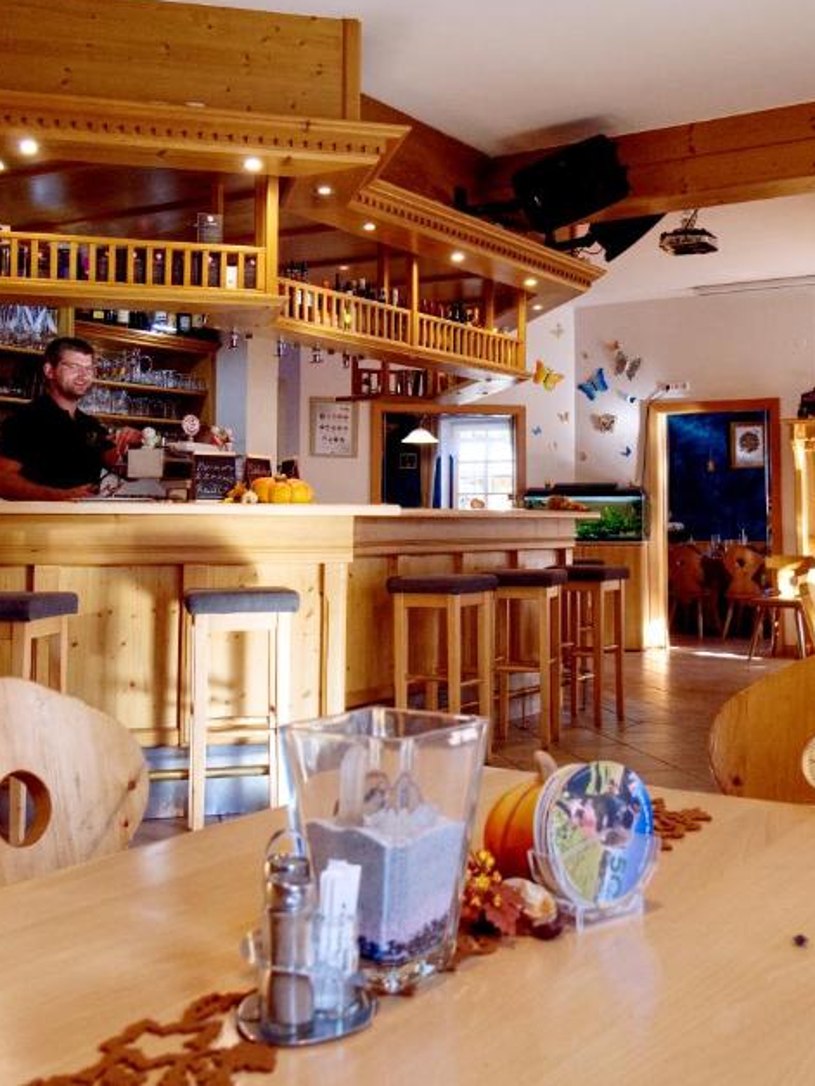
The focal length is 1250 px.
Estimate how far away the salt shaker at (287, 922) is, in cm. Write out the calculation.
Edges: (284, 834), (284, 1033)
Real size ≈ 14.2 cm
Size in the image = 1033 - 834 = 199 px
Distance = focal length · real size / size in the image = 1250 · 14.2 / 199 = 89.2 cm
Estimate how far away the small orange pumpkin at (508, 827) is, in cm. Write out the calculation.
Edges: (533, 777), (523, 877)
Real size ≈ 10.1 cm
Size in the image = √((533 - 523)² + (877 - 777)²) = 100 px
Distance = focal length · real size / size in the image = 1250 · 10.1 / 100 = 126.2 cm
